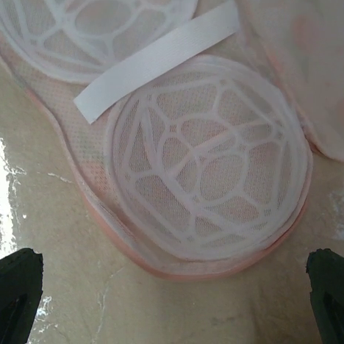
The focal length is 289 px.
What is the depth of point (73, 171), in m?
0.213
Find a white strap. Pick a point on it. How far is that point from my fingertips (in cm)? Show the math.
Where the fingertips would meet: at (173, 266), depth ~ 9.6 cm
White strap: at (157, 57), depth ~ 22.3 cm
Ahead = object depth - fingertip depth = 22.3 - 9.6 = 12.7 cm
Right of the fingertips ~ -1.2 cm
Down from the fingertips ~ -11.7 cm
Distance = sqrt(ahead**2 + right**2 + down**2) = sqrt(12.7**2 + (-1.2)**2 + (-11.7)**2) = 17.3 cm
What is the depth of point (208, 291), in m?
0.217
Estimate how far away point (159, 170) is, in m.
0.224
